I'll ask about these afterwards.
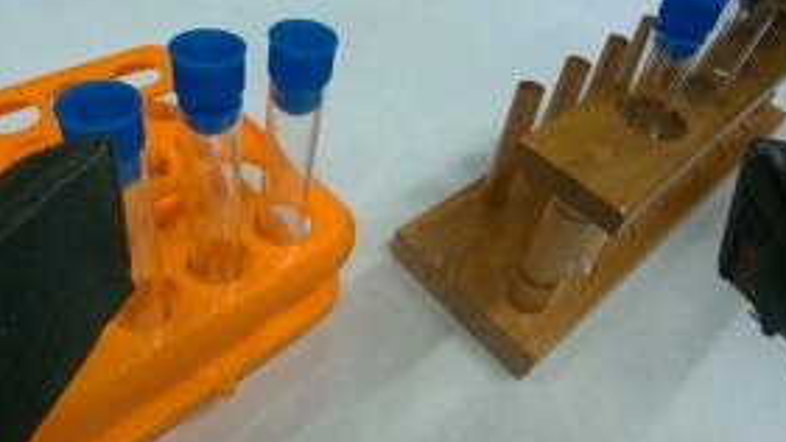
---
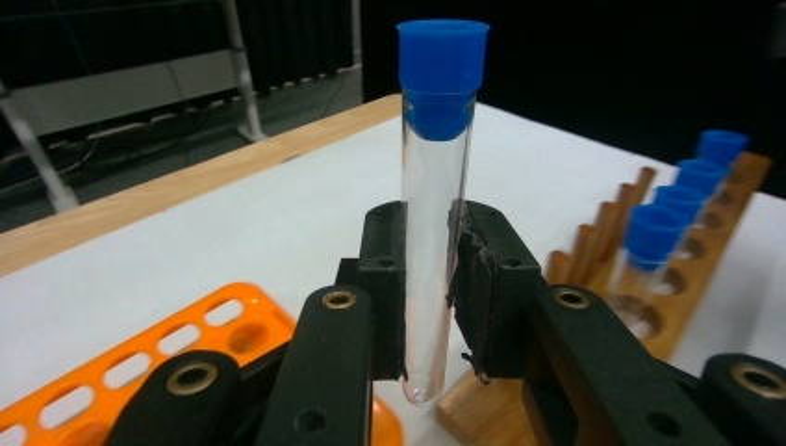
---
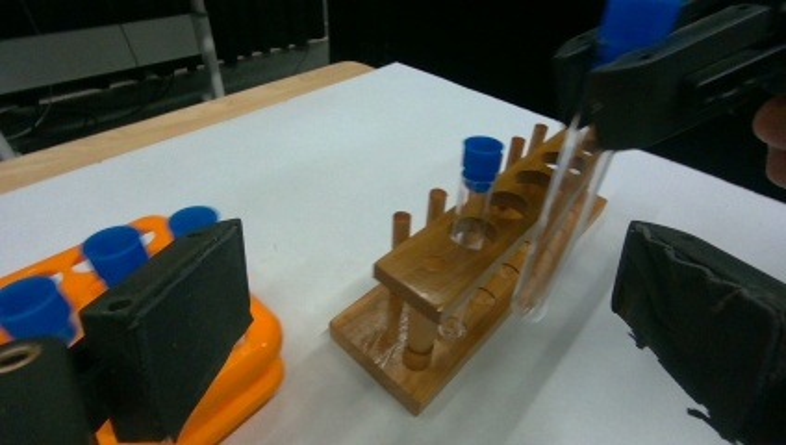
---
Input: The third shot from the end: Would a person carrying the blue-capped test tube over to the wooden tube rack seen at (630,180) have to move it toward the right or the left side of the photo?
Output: right
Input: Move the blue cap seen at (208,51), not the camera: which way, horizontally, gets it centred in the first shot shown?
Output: right
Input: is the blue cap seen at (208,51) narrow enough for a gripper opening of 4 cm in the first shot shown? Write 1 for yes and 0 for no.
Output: 1
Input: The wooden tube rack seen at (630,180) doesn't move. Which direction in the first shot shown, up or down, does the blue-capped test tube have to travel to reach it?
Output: down
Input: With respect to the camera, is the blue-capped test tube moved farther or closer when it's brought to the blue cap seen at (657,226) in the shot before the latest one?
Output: farther
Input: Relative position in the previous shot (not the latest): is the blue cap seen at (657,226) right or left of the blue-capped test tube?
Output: right
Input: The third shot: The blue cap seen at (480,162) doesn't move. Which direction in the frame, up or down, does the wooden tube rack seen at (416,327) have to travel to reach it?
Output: up
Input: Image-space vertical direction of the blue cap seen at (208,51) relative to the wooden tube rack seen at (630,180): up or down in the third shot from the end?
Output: up
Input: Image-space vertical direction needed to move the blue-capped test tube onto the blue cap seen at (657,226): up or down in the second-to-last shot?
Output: down
